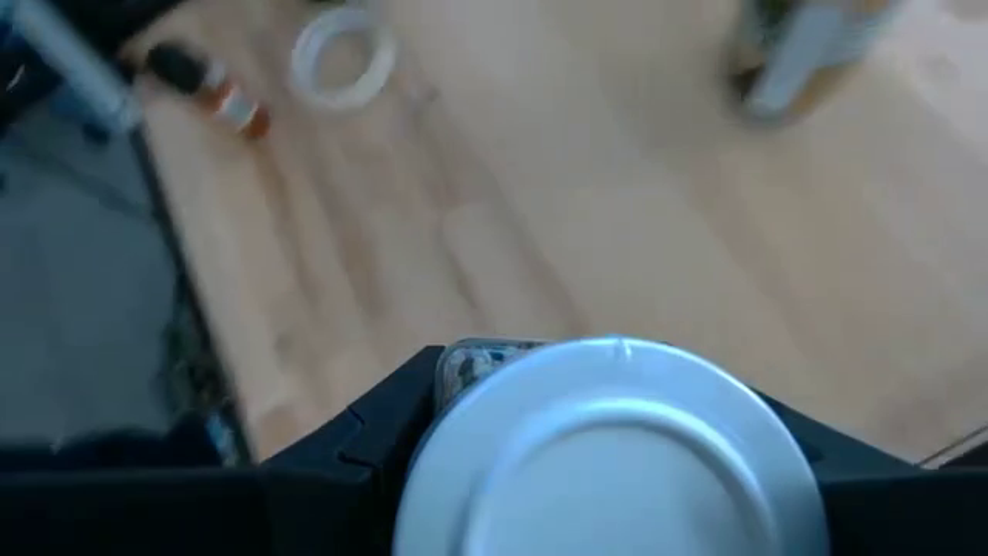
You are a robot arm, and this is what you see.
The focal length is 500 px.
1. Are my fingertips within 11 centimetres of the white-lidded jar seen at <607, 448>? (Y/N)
Y.
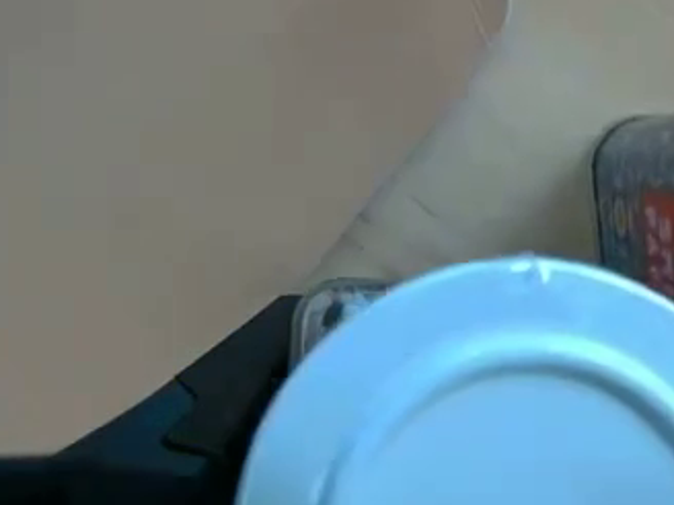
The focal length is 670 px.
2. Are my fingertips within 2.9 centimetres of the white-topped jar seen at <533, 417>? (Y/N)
N.
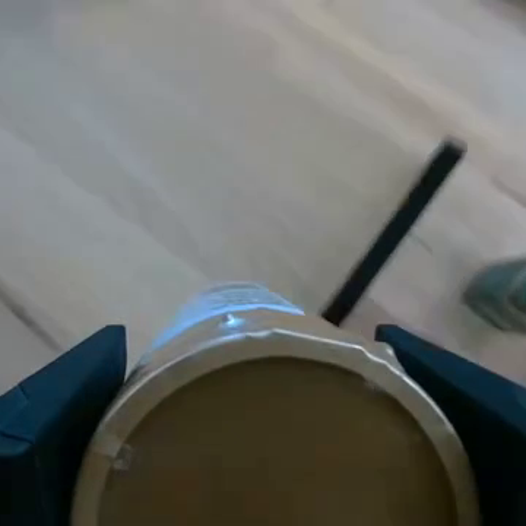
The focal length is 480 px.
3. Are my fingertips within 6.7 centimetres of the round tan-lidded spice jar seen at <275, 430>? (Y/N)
Y.
